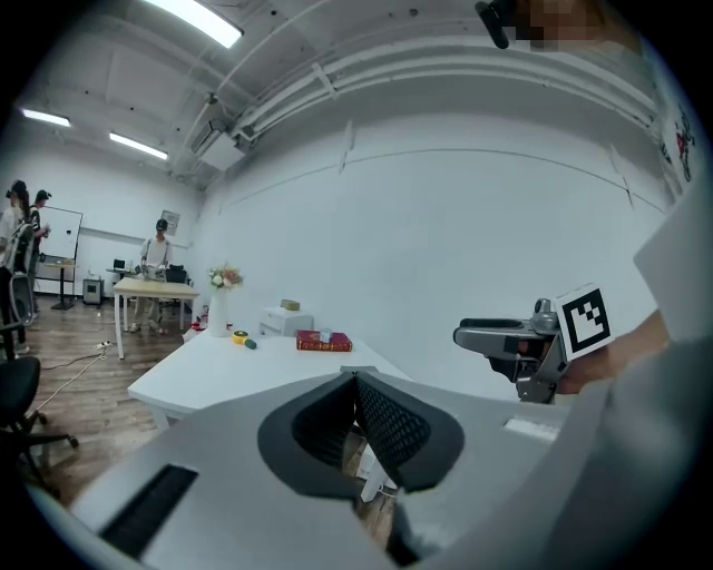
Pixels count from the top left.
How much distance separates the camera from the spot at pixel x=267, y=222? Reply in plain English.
I'd say 172.6cm.
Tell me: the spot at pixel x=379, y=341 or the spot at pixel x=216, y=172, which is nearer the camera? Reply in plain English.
That's the spot at pixel x=379, y=341.
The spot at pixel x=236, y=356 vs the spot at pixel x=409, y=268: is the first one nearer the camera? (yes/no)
yes
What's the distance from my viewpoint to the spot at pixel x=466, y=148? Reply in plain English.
Looks like 87.5cm.
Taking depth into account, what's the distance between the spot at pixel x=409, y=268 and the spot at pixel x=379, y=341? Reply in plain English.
Close to 50.0cm.
